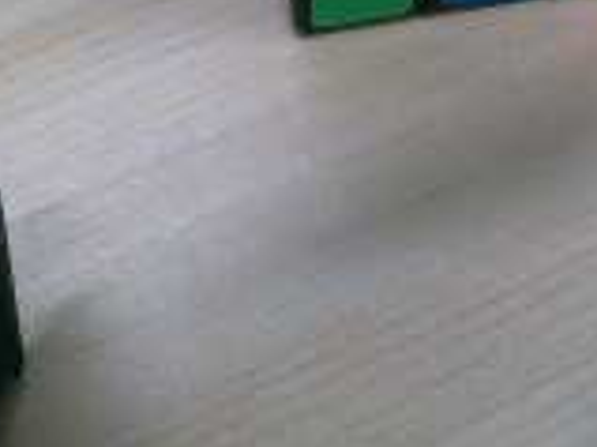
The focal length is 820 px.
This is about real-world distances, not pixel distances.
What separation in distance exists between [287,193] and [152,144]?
0.020 metres

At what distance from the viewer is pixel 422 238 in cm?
10.4

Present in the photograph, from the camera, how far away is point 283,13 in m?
0.120

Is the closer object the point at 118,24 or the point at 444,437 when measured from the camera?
the point at 444,437

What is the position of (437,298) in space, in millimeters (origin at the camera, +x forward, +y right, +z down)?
(101, 17, 9)

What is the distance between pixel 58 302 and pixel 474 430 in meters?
0.052

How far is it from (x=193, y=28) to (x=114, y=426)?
57mm

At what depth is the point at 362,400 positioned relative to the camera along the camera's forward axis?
0.315ft

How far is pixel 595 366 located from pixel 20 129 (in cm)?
8.1

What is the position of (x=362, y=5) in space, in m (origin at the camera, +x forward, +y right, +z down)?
(0.112, 0.009, -0.030)

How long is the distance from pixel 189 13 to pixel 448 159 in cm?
4.4

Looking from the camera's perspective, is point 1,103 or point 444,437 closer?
point 444,437

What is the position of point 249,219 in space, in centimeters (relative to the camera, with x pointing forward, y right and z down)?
(10.6, -0.6, -0.1)

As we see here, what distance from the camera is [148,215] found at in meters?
0.107

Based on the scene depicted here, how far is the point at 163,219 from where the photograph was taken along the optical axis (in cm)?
10.6

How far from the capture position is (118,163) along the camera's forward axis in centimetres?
11.0

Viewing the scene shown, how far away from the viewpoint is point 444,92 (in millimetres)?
113

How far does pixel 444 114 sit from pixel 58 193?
0.053 meters

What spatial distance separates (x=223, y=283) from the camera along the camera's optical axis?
10.2 cm

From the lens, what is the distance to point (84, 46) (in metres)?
0.118

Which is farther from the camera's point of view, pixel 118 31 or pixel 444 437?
pixel 118 31
